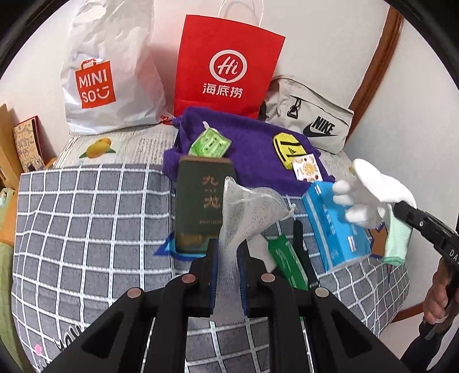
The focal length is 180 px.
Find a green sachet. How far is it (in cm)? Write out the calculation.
Location: (211, 144)
Opposite edges: (197, 138), (225, 152)
Span in the image = √((225 − 197)² + (152 − 138)²) = 31 px
True span ≈ 5.7 cm
Distance from the camera = focal length × true span ÷ span in the image = 180 × 5.7 ÷ 31 = 33.1 cm
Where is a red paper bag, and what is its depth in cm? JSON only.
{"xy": [227, 60], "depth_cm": 30.2}
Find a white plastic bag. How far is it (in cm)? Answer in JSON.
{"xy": [112, 87], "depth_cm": 22.3}
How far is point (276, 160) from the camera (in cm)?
38.0
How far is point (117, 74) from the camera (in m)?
0.207
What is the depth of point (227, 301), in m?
0.106
